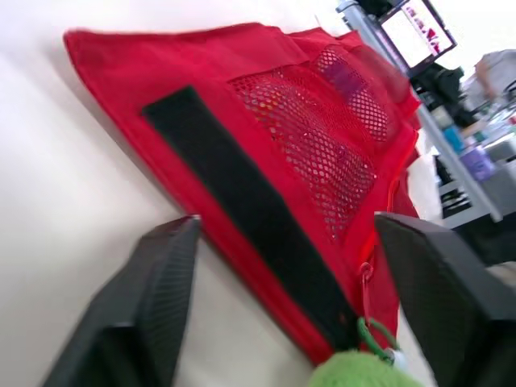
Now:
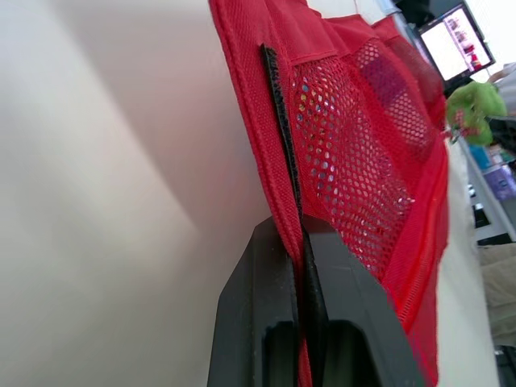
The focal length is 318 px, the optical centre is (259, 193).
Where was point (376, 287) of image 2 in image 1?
on the gripper
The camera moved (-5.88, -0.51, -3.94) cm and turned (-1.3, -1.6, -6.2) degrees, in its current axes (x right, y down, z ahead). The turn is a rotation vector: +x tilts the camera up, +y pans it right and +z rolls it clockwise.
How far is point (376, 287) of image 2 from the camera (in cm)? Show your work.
Same point in image 1: it moves with the camera, so can't triangulate
Depth: about 6.3 cm
